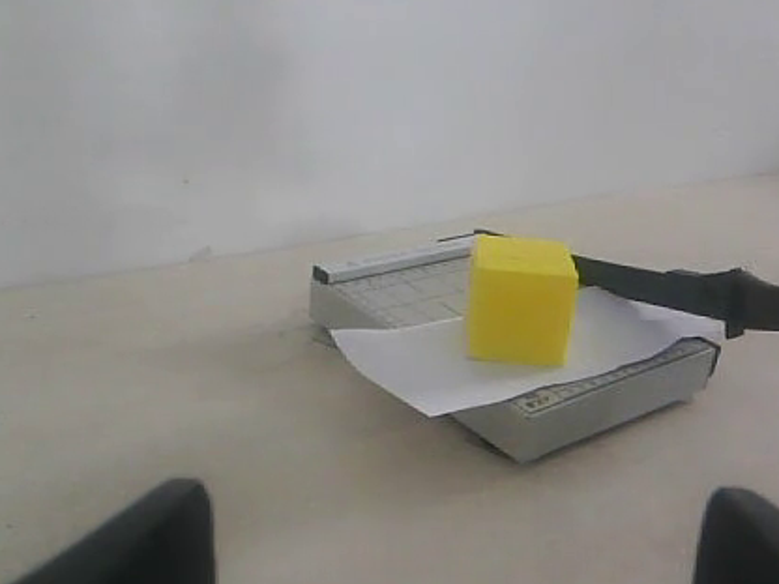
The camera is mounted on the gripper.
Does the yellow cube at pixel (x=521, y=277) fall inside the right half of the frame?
yes

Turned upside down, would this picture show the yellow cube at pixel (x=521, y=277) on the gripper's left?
yes

